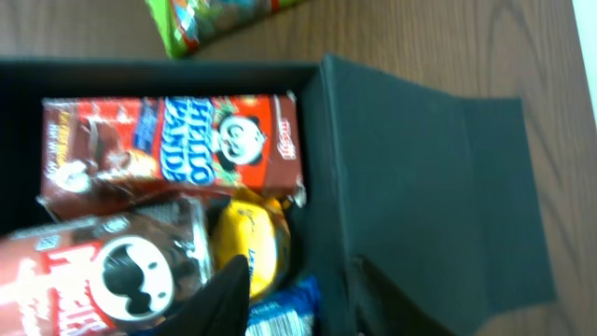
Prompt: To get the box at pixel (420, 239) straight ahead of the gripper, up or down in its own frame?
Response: Down.

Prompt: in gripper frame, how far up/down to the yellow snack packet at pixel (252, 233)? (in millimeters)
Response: 36 millimeters down.

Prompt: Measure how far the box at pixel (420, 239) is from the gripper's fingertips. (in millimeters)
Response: 137 millimeters.

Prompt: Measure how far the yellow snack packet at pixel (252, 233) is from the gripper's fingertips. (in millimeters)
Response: 82 millimeters.

